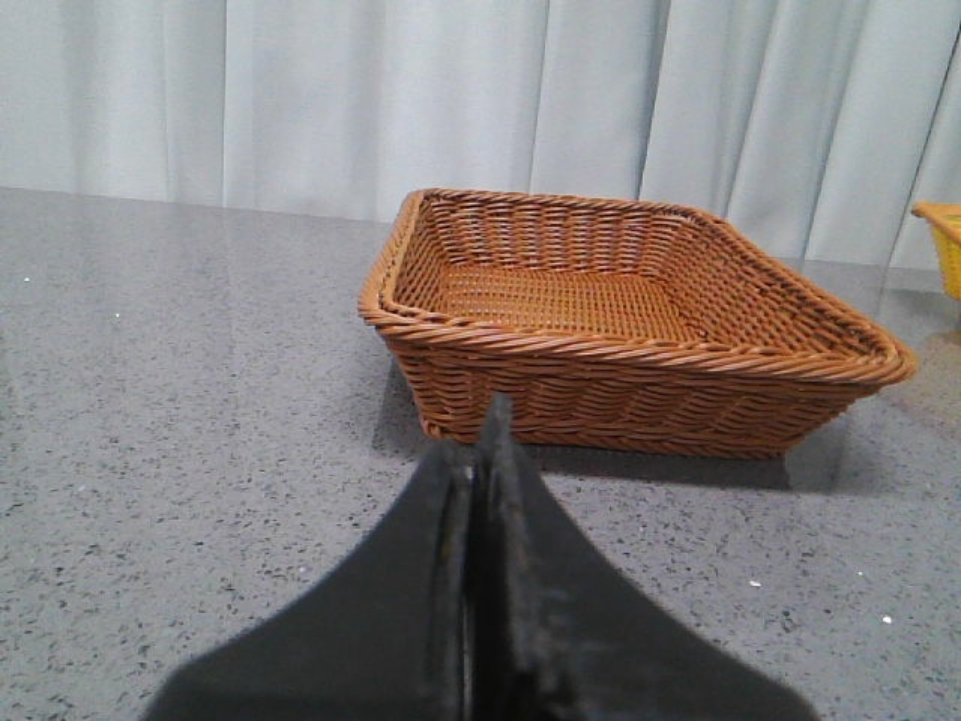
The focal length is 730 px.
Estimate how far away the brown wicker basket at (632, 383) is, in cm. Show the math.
Actual size: about 24.2 cm
Opposite edges: (358, 309), (898, 340)
Size in the image = sqrt((898 - 358)^2 + (340 - 309)^2) = 541 px
Distance from the camera = focal length * actual size / size in the image = 730 * 24.2 / 541 = 32.7 cm
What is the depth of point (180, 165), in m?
0.763
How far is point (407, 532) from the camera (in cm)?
8.5
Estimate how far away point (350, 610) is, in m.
0.066
